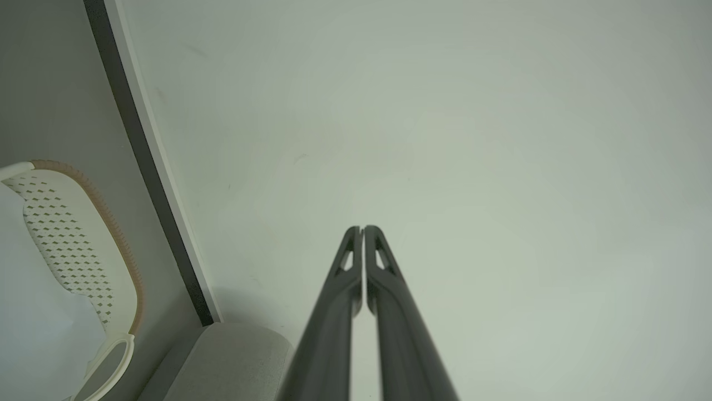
Does pixel (x=241, y=347) appear closer to the camera than pixel (x=576, y=301) in this picture? Answer in JSON.
=> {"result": true}
Does pixel (x=555, y=54) appear closer to the camera than pixel (x=547, y=336) in this picture? Answer in JSON.
=> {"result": true}
Does pixel (x=487, y=33) appear closer to the camera than pixel (x=629, y=240) in this picture? Answer in JSON.
=> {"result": true}
Estimate how far from the lens pixel (x=218, y=91) is. I need it in inches. Answer in JSON.
=> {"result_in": 20.8}
